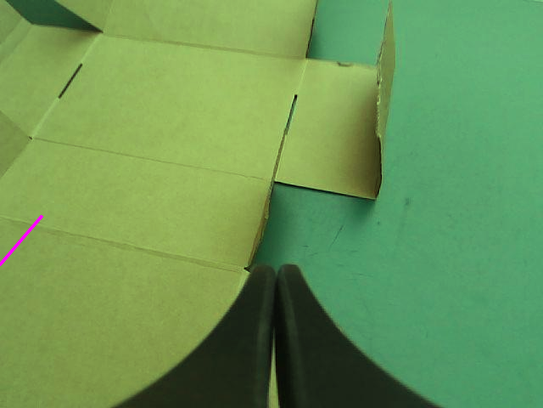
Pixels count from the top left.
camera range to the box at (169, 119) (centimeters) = 47
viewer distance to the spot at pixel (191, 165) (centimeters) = 44
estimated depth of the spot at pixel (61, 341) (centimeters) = 35
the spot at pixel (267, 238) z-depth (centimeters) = 39
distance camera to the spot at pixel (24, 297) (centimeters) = 37
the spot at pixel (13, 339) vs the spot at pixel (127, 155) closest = spot at pixel (13, 339)
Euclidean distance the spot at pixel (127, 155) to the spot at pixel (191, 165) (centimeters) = 7
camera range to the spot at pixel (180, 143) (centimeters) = 45
